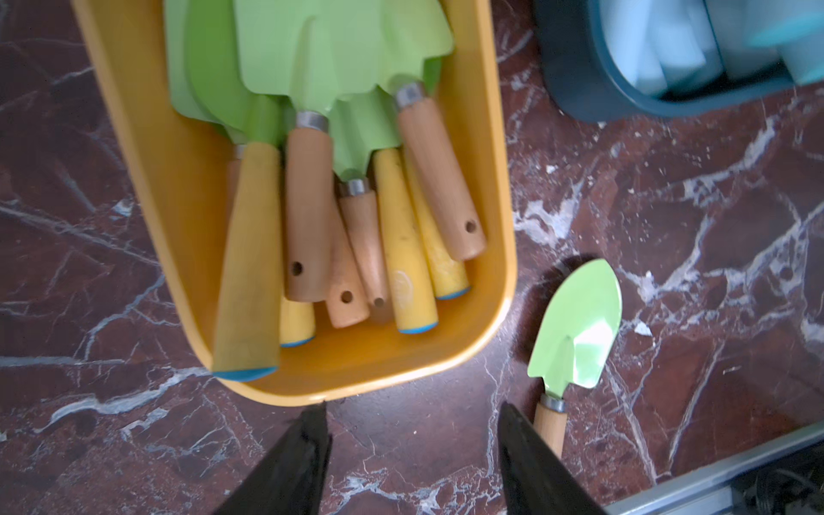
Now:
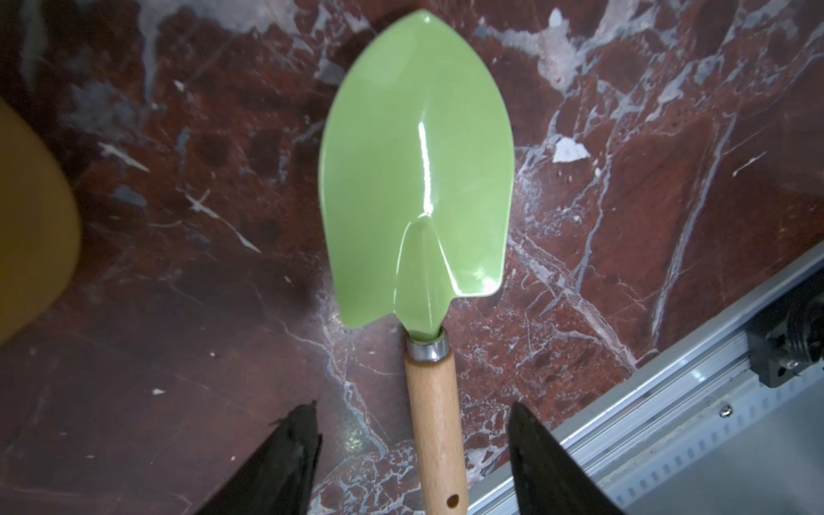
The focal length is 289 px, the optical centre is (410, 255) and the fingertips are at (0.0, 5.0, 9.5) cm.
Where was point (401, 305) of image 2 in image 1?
[547, 374]
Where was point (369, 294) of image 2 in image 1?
[540, 361]
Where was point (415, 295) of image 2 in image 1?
[559, 371]
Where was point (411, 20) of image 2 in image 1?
[599, 261]
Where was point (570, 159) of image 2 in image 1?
[642, 333]
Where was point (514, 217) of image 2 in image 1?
[610, 351]
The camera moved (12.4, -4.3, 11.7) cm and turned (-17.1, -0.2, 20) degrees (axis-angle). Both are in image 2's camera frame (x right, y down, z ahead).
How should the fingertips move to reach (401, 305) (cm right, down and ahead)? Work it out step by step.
Match in image 1: (547, 374)
Lens distortion: small
With the camera's turn undone = (547, 374) rotated by (17.1, 0.2, -20) degrees = (558, 233)
Shift in x = 558 - 401 = 157 px
Pixels from centre = 558 - 410 = 148 px
Depth = (focal length · move right - pixels from centre · move ahead) / shift = (289 · 12.4 - 148 · 11.7) / 157 = (3583.6 - 1731.6) / 157 = 1852 / 157 = 11.8 cm
Right of the camera = (x - centre x) · depth / focal length = (401 - 410) · 11.8 / 289 = -0.4 cm
Down from the camera = (y - centre y) · depth / focal length = (305 - 255) · 11.8 / 289 = 2.0 cm
From the fingertips = (right, down, depth) - fingertips = (-0.4, 2.0, 11.8) - (0.0, 5.0, 9.5) = (-0.4, -3.0, 2.3) cm
Between the fingers? no
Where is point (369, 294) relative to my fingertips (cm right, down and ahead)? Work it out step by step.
Match in image 1: (540, 361)
Lens distortion: small
With the camera's turn undone = (540, 361) rotated by (17.1, 0.2, -20) degrees = (549, 224)
Shift in x = 549 - 369 = 180 px
Pixels from centre = 549 - 410 = 139 px
Depth = (focal length · move right - pixels from centre · move ahead) / shift = (289 · 12.4 - 139 · 11.7) / 180 = (3583.6 - 1626.3) / 180 = 1957.3 / 180 = 10.9 cm
Right of the camera = (x - centre x) · depth / focal length = (369 - 410) · 10.9 / 289 = -1.5 cm
Down from the camera = (y - centre y) · depth / focal length = (294 - 255) · 10.9 / 289 = 1.5 cm
From the fingertips = (right, down, depth) - fingertips = (-1.5, 1.5, 10.9) - (0.0, 5.0, 9.5) = (-1.5, -3.5, 1.4) cm
Between the fingers? no
